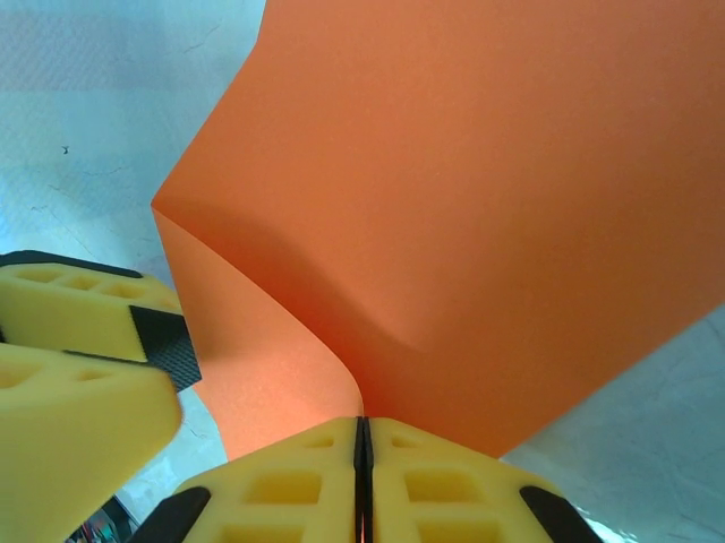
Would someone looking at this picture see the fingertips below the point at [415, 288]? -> yes
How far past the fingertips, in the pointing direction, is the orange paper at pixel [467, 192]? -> 0.8 cm
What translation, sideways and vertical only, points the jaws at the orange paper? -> 1.8 cm right, then 5.1 cm up
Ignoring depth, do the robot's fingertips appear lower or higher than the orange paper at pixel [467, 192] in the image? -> lower
